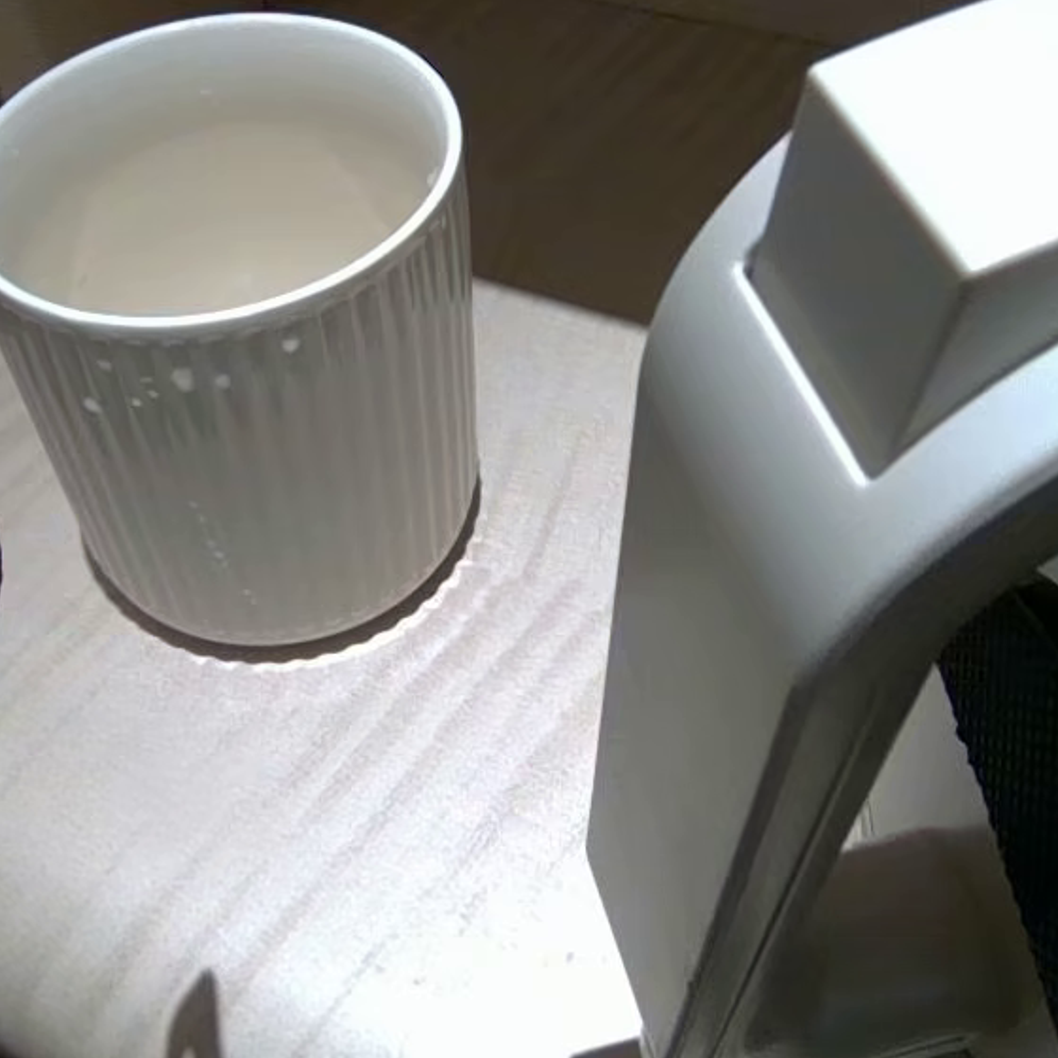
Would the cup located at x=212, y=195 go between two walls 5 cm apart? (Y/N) N
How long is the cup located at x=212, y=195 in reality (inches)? 5.4 in
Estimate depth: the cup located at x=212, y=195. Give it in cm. 28.1 cm
